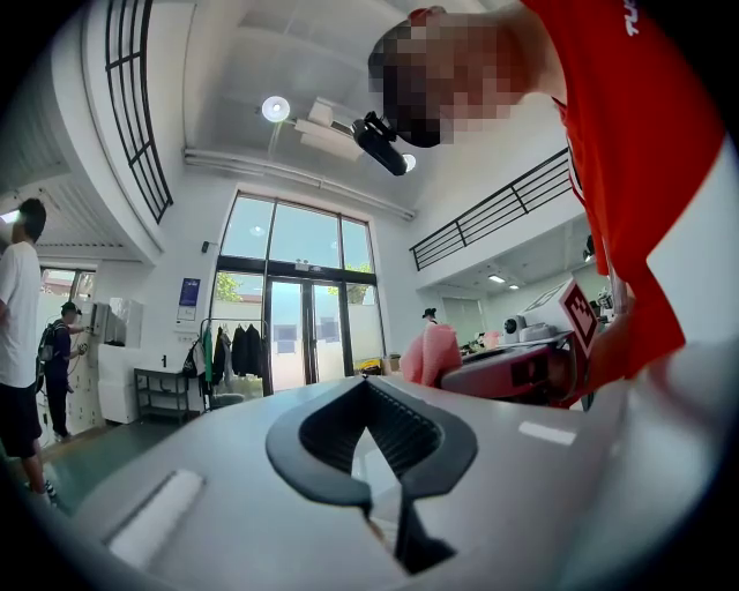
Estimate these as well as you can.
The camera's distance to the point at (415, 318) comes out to 16.2 feet.
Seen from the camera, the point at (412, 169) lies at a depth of 14.9 feet.
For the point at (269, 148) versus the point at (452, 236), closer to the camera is the point at (269, 148).
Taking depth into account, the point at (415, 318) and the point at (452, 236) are 8.5 feet apart.
